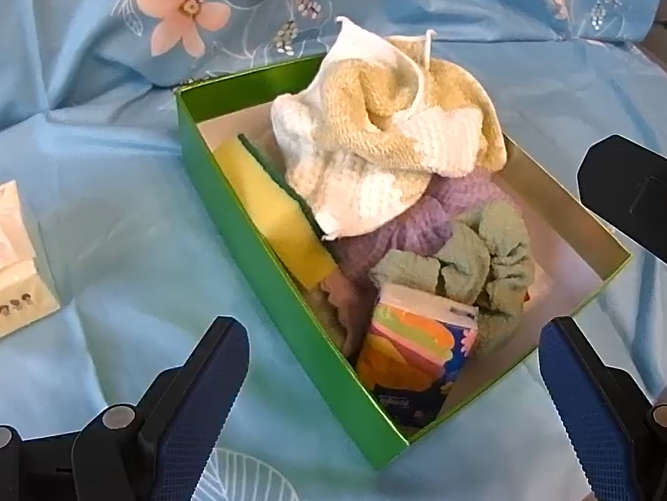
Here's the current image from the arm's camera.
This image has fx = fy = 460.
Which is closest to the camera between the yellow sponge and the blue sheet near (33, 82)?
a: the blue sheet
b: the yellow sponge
b
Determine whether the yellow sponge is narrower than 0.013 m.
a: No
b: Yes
a
